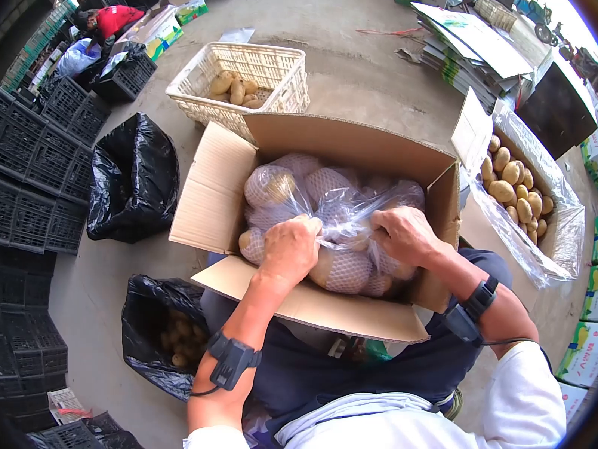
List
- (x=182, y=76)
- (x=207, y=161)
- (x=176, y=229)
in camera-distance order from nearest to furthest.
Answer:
1. (x=176, y=229)
2. (x=207, y=161)
3. (x=182, y=76)

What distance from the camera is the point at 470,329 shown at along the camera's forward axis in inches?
9.47

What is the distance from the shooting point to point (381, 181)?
51.9 centimetres

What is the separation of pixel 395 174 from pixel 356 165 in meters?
0.096

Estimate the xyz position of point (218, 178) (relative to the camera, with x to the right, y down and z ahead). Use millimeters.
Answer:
(-172, -98, 468)

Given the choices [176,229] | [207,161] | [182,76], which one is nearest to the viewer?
[176,229]

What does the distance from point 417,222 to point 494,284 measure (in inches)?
6.56

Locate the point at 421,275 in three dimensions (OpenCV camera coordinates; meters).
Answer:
(0.258, 0.108, 0.427)

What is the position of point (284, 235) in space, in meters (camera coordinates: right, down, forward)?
(-0.022, 0.016, 0.340)

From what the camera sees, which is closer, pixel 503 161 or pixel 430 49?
pixel 503 161

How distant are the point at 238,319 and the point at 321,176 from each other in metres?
0.321

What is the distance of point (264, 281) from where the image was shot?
31.0 centimetres

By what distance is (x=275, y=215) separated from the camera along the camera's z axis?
473 mm

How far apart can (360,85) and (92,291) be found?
179.4 cm

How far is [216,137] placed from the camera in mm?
455

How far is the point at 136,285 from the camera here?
56.1cm

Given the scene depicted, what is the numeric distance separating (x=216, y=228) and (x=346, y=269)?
28.1 centimetres

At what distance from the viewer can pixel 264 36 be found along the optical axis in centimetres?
99.2

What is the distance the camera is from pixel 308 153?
0.530 m

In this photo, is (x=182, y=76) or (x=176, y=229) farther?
(x=182, y=76)

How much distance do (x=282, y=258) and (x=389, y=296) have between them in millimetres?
276

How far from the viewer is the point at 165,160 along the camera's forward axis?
82.7cm
